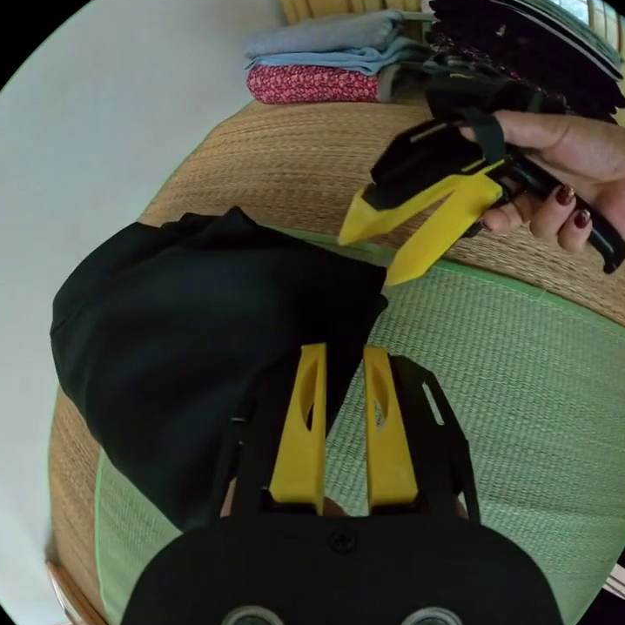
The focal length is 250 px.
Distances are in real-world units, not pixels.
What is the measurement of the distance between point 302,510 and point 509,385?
0.24 metres

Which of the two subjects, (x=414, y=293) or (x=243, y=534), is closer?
(x=243, y=534)

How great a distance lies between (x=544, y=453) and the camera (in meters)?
0.14

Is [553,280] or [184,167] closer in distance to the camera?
[553,280]

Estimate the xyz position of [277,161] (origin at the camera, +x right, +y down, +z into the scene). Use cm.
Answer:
(-7.6, -30.4, 45.2)

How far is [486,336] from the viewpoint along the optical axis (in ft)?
0.70

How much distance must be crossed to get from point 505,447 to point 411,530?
0.713ft

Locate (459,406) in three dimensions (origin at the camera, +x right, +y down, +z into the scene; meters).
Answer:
(0.139, 0.086, 0.193)

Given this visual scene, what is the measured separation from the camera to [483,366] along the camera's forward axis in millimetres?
202

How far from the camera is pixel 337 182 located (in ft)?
1.23

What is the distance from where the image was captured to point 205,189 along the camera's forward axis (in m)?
0.48

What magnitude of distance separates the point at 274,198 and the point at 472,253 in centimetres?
31.3

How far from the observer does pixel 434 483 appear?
0.05m

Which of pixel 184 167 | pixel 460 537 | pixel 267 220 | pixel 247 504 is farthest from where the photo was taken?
pixel 184 167

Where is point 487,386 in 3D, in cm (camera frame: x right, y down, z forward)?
(17.2, 6.7, 19.3)

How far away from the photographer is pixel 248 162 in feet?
1.58

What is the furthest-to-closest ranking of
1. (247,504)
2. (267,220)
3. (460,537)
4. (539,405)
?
(267,220) > (539,405) > (247,504) > (460,537)

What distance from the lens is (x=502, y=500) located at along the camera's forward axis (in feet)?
0.46

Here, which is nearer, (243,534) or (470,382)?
(243,534)

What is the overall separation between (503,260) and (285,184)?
35.8 cm

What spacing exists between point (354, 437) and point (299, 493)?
0.18m

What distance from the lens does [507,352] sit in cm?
20.0

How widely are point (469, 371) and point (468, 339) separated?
0.03m
